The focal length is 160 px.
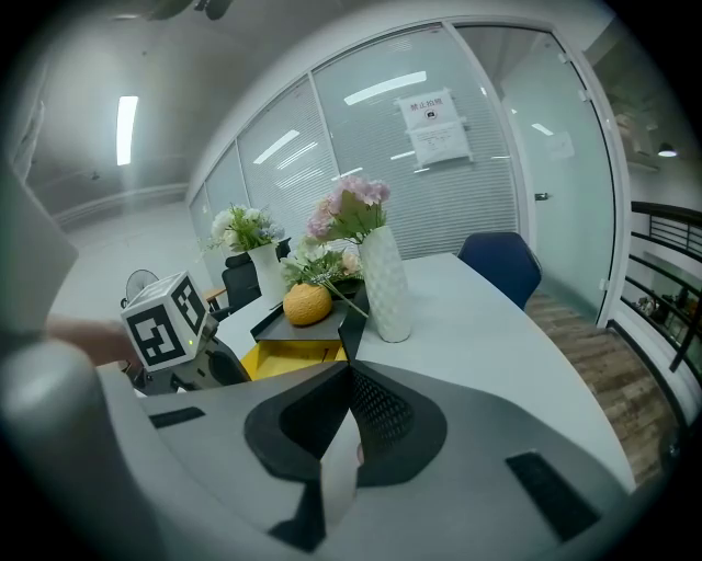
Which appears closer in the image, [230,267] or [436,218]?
[436,218]

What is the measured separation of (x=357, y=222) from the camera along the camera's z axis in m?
0.25

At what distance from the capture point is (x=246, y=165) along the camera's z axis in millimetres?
1401

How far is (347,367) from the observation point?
10.0 cm

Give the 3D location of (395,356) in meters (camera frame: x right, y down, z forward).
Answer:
(0.075, 0.131, 0.262)

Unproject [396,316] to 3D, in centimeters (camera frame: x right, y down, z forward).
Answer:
(7.6, 6.2, 27.1)

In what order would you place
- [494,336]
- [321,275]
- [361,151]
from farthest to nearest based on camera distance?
[361,151] → [321,275] → [494,336]

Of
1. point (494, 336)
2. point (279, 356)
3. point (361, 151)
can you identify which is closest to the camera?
point (494, 336)

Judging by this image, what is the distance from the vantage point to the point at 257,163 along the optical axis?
1.33 metres

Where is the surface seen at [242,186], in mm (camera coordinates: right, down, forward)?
(-1217, -1044, 1526)

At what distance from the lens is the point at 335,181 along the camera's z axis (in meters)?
1.09

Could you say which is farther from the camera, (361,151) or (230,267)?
(230,267)

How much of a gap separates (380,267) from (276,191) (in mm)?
1532

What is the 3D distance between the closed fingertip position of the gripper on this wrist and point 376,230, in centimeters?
19.3

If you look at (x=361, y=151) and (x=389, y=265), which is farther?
(x=361, y=151)

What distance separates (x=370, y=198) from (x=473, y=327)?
0.29 metres

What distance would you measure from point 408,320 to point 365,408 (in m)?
0.22

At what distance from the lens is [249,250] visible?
1.248 feet

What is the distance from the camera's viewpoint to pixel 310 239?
26.0 centimetres

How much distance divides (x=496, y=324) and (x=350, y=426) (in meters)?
0.30

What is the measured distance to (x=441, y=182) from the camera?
83.4 cm

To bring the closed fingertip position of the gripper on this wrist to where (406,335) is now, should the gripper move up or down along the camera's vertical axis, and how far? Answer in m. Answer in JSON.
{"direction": "down", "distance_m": 0.052}

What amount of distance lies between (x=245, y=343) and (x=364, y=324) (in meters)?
0.34

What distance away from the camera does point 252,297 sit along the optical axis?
149.6 cm

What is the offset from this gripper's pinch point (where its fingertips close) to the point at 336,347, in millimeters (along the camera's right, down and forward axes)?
(-22, 78, 196)

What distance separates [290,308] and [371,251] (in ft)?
0.60

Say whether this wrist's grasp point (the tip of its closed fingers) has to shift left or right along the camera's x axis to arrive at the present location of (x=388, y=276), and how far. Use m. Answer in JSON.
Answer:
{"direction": "right", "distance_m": 0.065}
